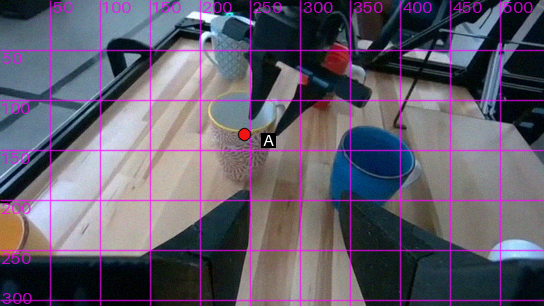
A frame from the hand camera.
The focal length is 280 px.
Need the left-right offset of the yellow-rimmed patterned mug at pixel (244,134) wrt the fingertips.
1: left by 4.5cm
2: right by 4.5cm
1
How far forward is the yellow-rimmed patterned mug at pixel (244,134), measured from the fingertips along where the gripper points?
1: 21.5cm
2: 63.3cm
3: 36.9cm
1
